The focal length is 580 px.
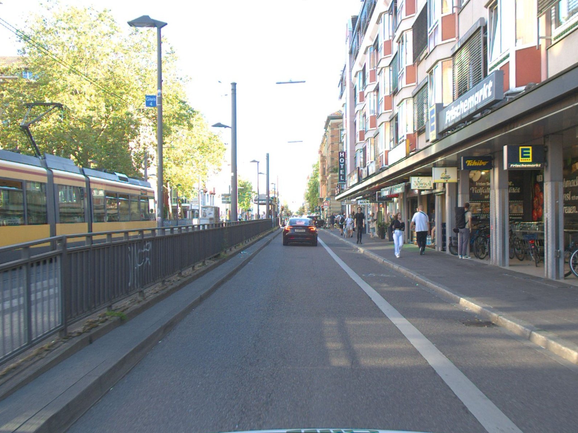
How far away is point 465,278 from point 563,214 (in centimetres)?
300

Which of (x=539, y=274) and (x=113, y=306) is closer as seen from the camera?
(x=113, y=306)

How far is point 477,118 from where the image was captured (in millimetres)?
14114

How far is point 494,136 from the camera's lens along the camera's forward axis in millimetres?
13276

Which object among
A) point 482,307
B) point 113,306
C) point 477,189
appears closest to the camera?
point 113,306

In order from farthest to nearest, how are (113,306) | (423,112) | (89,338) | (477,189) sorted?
(423,112)
(477,189)
(113,306)
(89,338)

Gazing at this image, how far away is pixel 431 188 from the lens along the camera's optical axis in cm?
2277

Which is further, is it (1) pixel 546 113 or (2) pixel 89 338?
(1) pixel 546 113

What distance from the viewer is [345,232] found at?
4248 cm

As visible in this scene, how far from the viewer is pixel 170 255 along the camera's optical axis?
33.8ft

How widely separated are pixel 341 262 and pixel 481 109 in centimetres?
991

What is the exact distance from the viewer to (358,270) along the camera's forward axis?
1837cm

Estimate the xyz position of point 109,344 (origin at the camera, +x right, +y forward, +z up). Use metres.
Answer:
(-1.94, 6.37, -1.32)

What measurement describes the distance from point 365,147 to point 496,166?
93.5 feet

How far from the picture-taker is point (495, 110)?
14.5 m

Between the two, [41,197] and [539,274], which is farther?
[41,197]

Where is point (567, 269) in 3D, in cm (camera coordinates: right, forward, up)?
(601, 1247, -109)

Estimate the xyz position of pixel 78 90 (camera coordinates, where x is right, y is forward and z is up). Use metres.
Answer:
(-17.46, 48.70, 9.95)

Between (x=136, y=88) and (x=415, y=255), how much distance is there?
3632cm

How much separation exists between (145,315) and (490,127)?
29.1ft

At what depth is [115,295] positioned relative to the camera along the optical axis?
7.23 metres

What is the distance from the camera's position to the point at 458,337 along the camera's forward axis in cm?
766

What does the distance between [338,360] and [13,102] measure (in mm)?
51922
